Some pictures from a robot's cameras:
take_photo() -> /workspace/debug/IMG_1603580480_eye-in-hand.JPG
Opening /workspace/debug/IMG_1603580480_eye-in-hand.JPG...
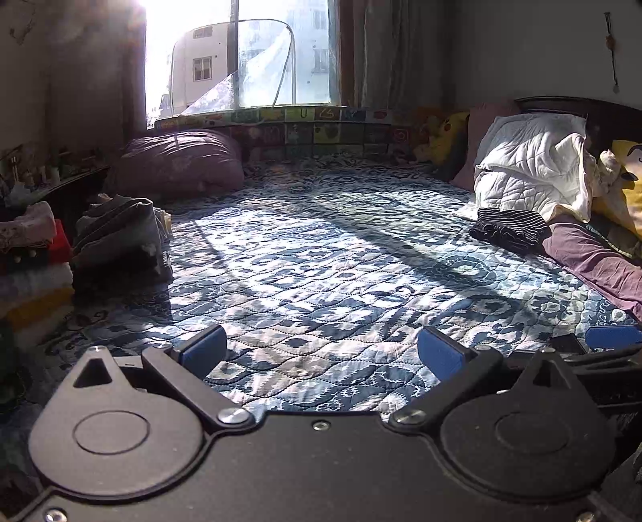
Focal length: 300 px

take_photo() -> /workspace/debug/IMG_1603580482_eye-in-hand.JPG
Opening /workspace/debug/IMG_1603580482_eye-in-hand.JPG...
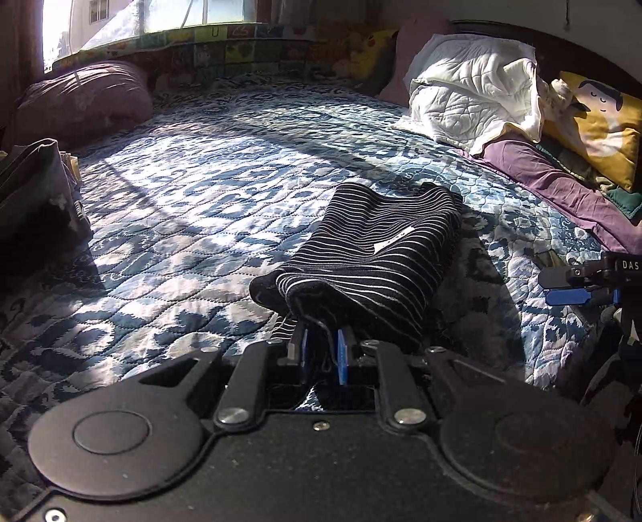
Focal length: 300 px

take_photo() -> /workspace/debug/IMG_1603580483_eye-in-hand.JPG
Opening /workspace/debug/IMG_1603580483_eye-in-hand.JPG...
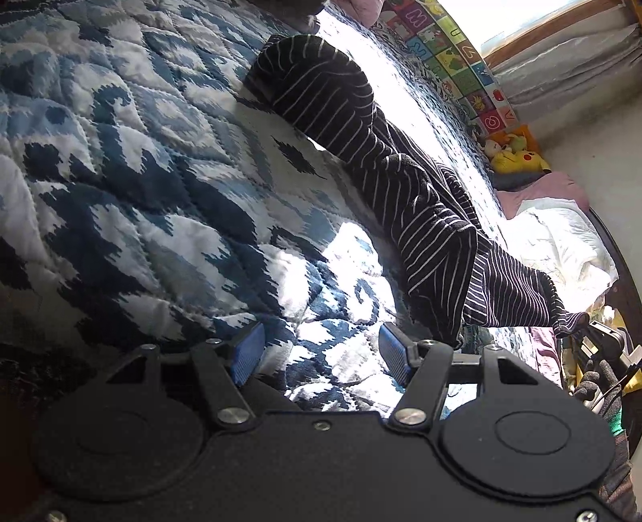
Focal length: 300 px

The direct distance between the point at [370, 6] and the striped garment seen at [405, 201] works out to 1191 mm.
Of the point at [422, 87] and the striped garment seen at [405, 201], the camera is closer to the striped garment seen at [405, 201].
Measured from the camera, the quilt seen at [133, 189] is 125 mm away.
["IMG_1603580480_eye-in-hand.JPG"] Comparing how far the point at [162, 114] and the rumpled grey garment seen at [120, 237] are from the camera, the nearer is the rumpled grey garment seen at [120, 237].
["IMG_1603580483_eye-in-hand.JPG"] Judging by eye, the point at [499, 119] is 1577 mm from the camera.
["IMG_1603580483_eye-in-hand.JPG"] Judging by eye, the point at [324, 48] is 198 mm from the camera.
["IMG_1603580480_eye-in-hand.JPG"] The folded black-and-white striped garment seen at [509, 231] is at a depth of 735 mm.
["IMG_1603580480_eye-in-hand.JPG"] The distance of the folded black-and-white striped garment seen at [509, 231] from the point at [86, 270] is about 1079 mm.
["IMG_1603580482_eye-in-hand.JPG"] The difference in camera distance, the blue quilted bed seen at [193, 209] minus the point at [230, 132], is -338 mm.
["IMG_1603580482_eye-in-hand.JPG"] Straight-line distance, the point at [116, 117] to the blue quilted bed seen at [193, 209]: 850 mm.
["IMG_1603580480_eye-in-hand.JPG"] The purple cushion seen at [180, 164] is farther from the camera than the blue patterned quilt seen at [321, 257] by 502 mm.
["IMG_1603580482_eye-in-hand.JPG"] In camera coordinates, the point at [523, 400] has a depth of 56 mm.
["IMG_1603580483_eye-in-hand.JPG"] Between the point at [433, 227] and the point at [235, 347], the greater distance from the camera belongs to the point at [433, 227].
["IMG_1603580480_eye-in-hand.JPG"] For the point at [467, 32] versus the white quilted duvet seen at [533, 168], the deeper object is the point at [467, 32].
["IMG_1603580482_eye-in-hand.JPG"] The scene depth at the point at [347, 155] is 668 mm.
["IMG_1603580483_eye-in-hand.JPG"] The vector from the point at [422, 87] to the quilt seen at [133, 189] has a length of 1457 mm.
